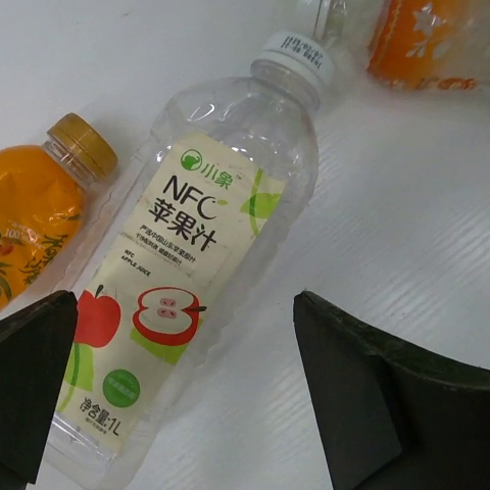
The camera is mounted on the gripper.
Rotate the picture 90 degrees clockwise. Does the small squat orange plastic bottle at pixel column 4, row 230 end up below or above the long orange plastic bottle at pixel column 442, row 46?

above

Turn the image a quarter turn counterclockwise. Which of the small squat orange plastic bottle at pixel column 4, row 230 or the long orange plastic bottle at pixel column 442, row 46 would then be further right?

the small squat orange plastic bottle

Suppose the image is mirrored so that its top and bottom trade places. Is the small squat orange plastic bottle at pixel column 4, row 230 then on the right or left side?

left

